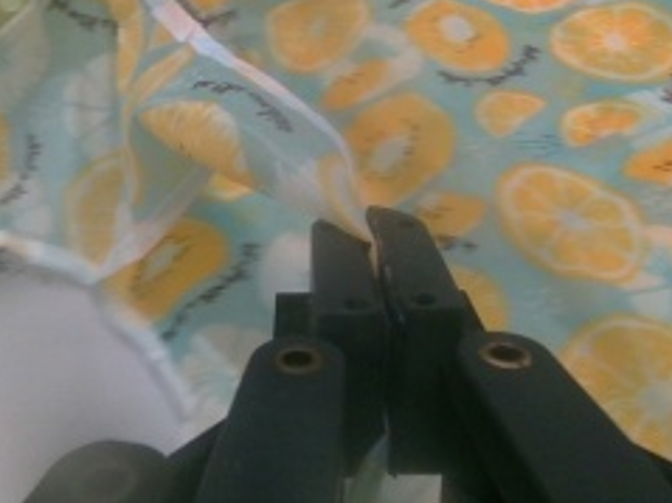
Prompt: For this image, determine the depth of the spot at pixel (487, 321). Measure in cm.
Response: 18.9cm

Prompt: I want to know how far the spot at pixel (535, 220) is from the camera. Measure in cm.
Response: 20.8cm

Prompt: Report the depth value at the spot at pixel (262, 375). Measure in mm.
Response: 69mm

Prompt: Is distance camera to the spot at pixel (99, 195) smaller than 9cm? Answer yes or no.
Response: No

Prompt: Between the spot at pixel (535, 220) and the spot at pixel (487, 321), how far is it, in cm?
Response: 4.3cm

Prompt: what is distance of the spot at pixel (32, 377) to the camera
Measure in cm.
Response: 19.6cm

